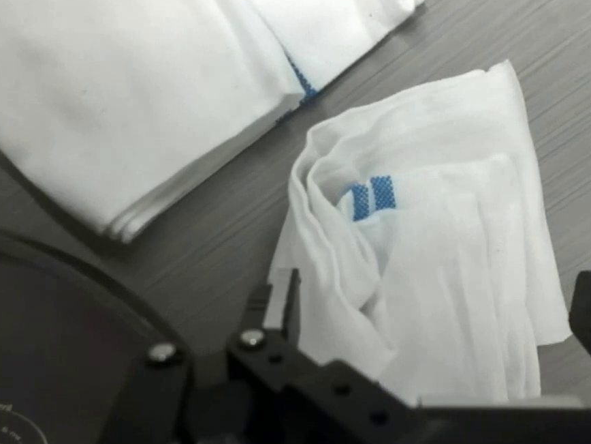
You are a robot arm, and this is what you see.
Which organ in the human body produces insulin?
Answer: The pancreas
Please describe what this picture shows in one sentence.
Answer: Two folded white cloths with blue markings lie on a grey surface, with black gripper parts visible at the bottom and a dark, round-edged object at the lower left.
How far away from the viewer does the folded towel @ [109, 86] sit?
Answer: About 224 mm
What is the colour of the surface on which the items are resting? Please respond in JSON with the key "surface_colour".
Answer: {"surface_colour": "grey"}
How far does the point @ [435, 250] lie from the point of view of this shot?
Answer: About 216 mm
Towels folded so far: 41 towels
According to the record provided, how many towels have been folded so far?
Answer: A total of 41 towels have been folded so far.
